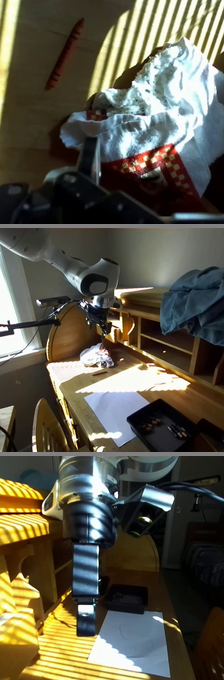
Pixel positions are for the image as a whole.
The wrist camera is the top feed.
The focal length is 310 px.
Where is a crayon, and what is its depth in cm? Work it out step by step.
Pixel: (64, 55)
Edge pixels: (48, 90), (83, 18)
Size in pixels = sqrt((83 - 48)**2 + (90 - 18)**2) = 80 px
Real size ~ 9.2 cm
Depth = focal length * real size / size in pixels = 310 * 9.2 / 80 = 35.6 cm
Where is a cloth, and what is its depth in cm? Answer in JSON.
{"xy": [157, 123], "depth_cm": 36.2}
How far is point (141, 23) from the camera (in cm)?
37.8
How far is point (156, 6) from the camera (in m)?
0.378
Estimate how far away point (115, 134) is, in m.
0.372
